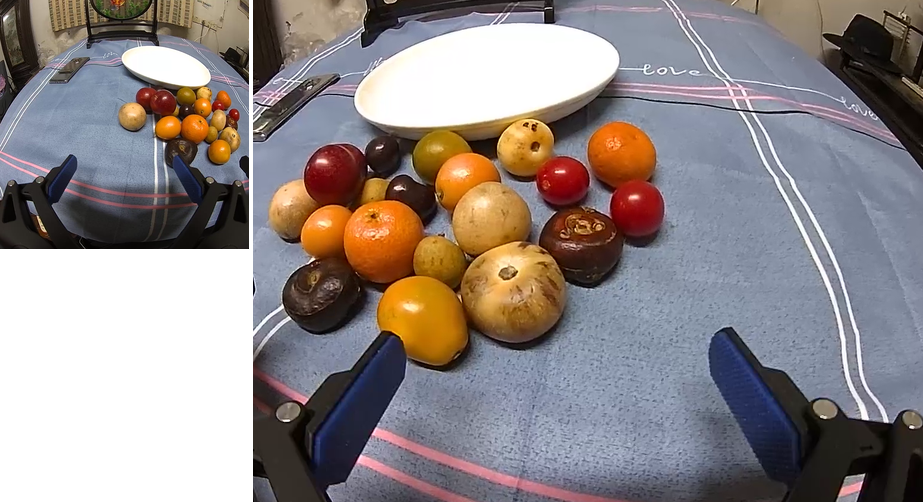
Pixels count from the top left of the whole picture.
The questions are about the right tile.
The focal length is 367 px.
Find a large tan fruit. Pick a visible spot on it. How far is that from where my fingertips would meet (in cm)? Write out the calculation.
Where the fingertips would meet: pixel (562, 329), depth ≈ 12.9 cm
Large tan fruit: pixel (513, 290), depth ≈ 14.4 cm
Forward = object depth − fingertip depth = 14.4 − 12.9 = 1.5 cm
Right of the fingertips ≈ -1.9 cm
Down from the fingertips ≈ -1.2 cm
Straight-line distance = √(forward² + right² + down²) = √(1.5² + (-1.9)² + (-1.2)²) = 2.7 cm
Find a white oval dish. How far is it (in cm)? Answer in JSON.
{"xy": [487, 79], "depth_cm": 34.9}
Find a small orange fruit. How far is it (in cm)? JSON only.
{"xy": [422, 319], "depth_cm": 13.6}
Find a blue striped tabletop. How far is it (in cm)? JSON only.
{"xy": [682, 257], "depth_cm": 18.9}
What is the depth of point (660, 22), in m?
0.48
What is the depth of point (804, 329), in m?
0.15
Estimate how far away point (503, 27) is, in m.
0.40
